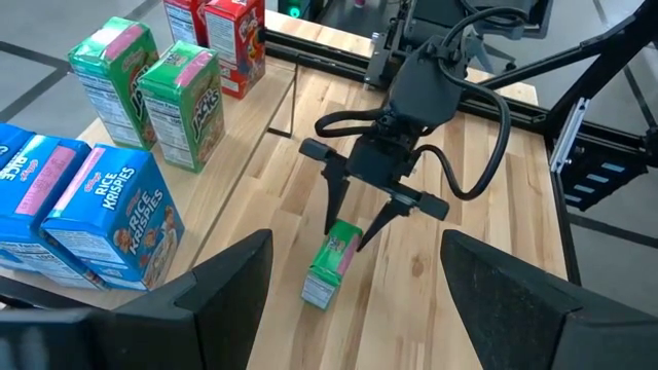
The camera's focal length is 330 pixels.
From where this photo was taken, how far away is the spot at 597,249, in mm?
Approx. 1673mm.
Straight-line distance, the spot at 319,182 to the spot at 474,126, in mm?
Approx. 390mm.
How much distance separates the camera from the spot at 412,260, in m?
Approx. 0.528m.
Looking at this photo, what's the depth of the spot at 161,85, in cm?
Approx. 29.3cm.
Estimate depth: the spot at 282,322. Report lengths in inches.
Approx. 17.6in.
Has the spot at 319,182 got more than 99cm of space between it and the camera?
No.
